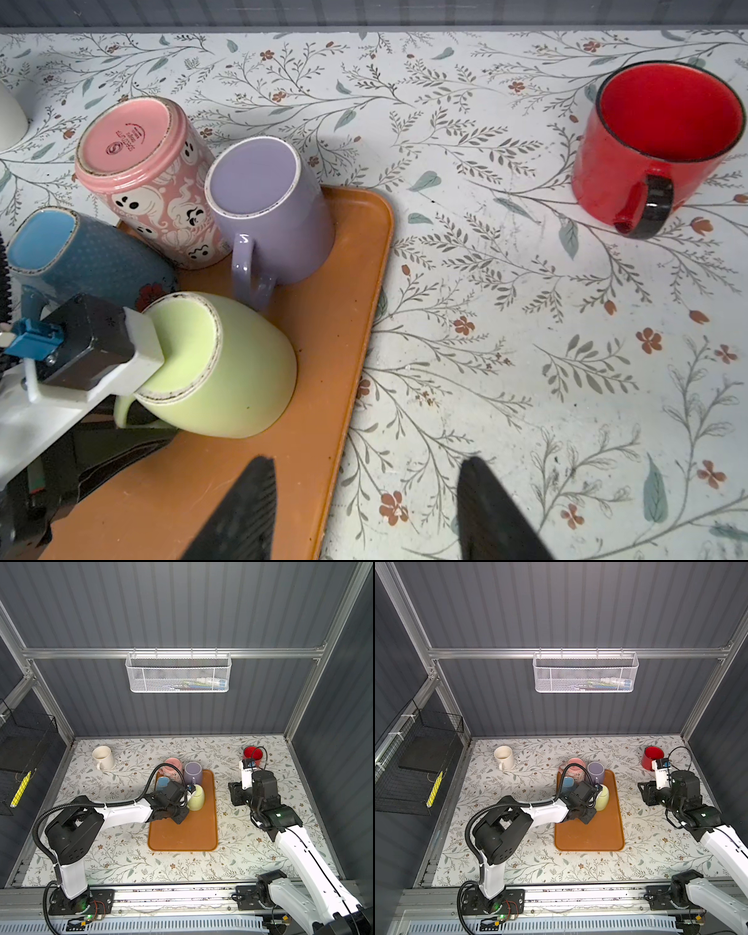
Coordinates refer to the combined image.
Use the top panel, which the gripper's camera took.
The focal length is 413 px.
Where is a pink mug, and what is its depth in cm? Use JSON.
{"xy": [147, 184], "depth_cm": 28.5}
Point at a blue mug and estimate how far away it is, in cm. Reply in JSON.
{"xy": [87, 260], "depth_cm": 28.6}
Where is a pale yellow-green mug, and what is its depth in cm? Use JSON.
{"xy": [239, 375], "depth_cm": 24.2}
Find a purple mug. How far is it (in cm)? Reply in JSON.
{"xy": [271, 204], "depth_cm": 28.8}
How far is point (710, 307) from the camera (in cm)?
29.5
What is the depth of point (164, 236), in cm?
32.9
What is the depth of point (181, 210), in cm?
31.6
